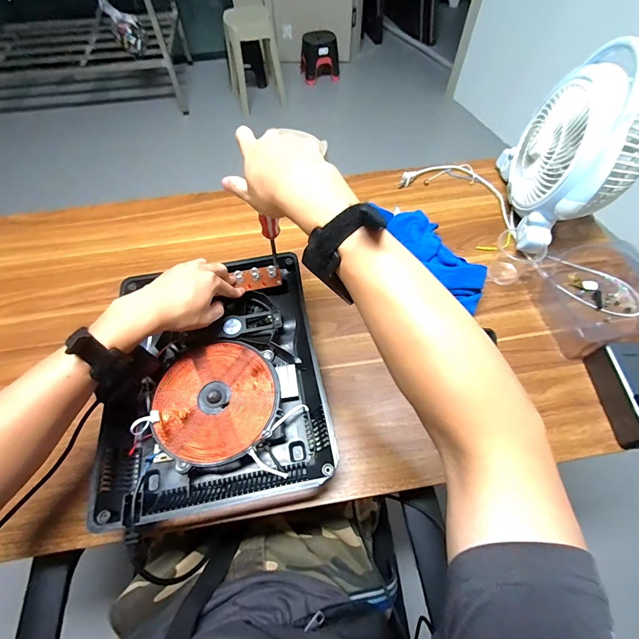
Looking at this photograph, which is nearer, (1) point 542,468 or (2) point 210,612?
(1) point 542,468

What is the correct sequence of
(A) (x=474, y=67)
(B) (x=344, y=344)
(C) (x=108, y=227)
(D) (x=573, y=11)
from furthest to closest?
(A) (x=474, y=67) → (D) (x=573, y=11) → (C) (x=108, y=227) → (B) (x=344, y=344)

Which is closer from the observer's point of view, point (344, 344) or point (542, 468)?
point (542, 468)

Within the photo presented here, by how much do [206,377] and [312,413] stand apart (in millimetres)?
146

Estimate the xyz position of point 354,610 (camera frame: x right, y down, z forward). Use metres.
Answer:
(0.048, 0.394, 0.463)

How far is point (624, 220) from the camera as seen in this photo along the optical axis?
1605 millimetres

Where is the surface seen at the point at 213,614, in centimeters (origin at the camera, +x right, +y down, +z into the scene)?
(-13.6, 37.9, 43.9)

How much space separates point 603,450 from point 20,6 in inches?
116.14

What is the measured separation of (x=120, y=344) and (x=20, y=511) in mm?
279

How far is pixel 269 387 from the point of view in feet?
1.42

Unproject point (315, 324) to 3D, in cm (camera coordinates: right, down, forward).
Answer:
(-0.6, 0.8, 54.3)

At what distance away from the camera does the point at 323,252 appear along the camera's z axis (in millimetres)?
268

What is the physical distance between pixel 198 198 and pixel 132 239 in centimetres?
15.4

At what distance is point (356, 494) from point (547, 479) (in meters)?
0.27

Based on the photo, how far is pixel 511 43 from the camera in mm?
1907

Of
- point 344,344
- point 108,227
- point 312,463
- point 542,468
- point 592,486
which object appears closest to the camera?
point 542,468

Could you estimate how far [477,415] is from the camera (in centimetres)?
21.3

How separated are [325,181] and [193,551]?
0.54m

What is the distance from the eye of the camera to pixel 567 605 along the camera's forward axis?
0.538 feet

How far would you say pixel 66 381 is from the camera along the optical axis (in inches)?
12.75

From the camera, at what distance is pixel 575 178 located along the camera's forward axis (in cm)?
49.9

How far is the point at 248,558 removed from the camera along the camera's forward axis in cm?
50.4
